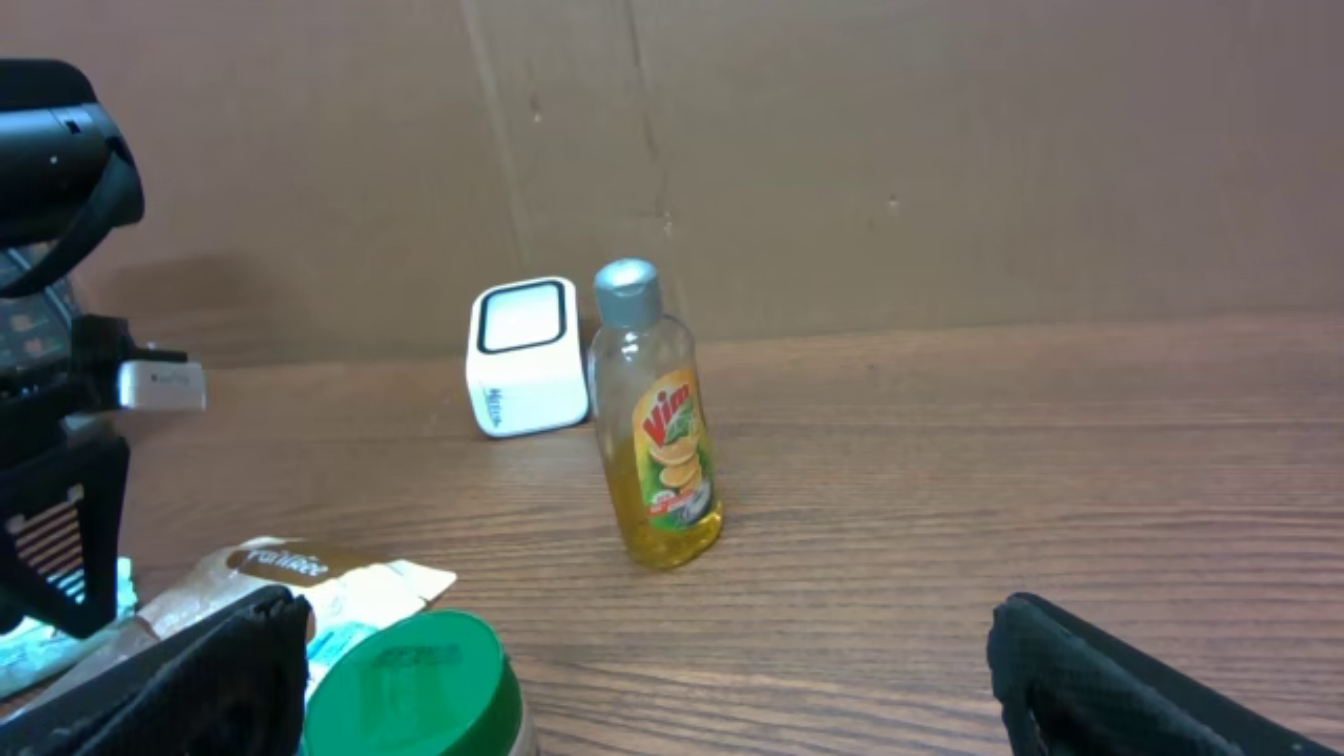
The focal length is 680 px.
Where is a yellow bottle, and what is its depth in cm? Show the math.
Location: (656, 448)
Opposite edges: (622, 260), (676, 564)
Size in pixels = √((676 − 622)² + (564 − 260)²) = 309 px
Real size ≈ 16.5 cm
Depth = focal length × real size ÷ size in pixels = 680 × 16.5 ÷ 309 = 36.3 cm
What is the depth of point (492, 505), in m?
0.454
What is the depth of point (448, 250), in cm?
67.0
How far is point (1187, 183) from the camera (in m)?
0.494
